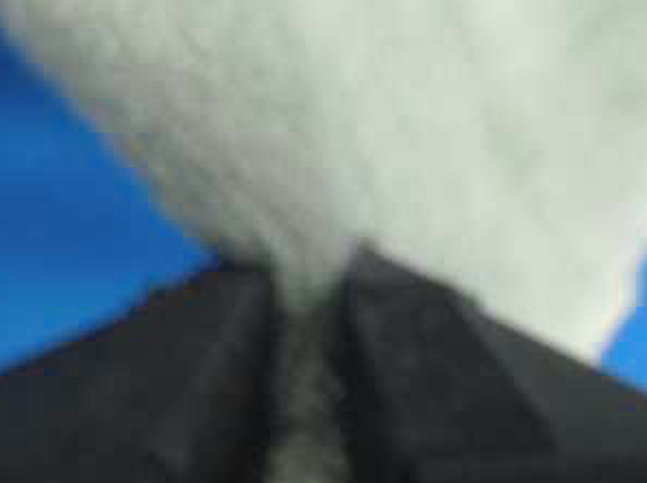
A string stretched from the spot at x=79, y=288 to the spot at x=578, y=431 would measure 19.7 cm.
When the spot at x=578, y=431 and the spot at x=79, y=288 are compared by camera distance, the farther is the spot at x=79, y=288.
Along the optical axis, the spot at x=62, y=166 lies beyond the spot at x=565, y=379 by 16.8 cm.
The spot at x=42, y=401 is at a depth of 10.7 cm.
